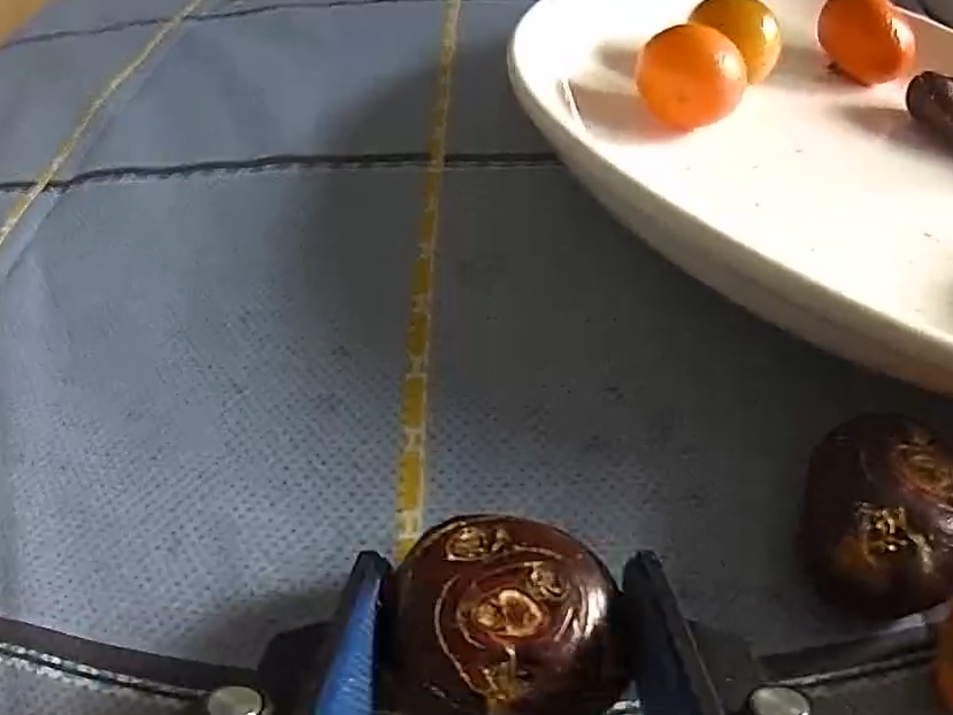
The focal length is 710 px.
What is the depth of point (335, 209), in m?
0.202
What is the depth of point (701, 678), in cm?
8.0
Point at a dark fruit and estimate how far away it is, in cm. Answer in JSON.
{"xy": [505, 650], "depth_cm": 9.8}
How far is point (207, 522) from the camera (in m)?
0.137
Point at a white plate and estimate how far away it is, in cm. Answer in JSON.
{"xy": [817, 209], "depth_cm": 19.0}
